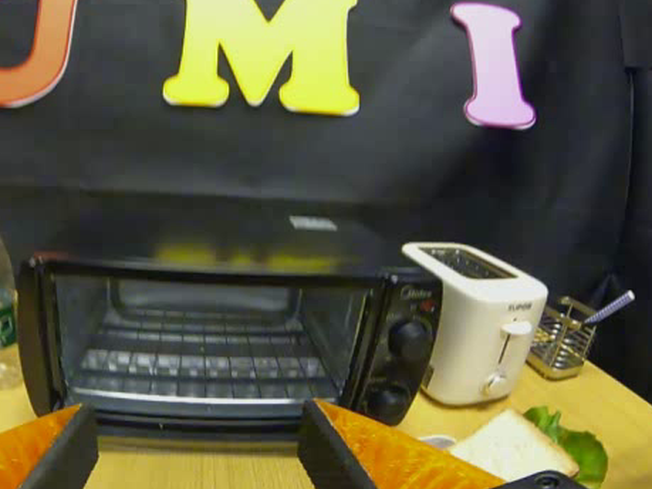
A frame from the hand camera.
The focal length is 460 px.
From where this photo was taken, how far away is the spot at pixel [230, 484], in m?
Roughly 0.334 m.

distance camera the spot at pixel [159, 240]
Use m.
It's 0.380 m away.

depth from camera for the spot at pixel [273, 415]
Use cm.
38.3 cm or so.

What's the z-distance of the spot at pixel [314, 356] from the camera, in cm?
47.9 cm or so.

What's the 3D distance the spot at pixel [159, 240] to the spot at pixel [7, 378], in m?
Somewhere around 0.249 m.

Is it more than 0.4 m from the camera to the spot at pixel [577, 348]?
yes

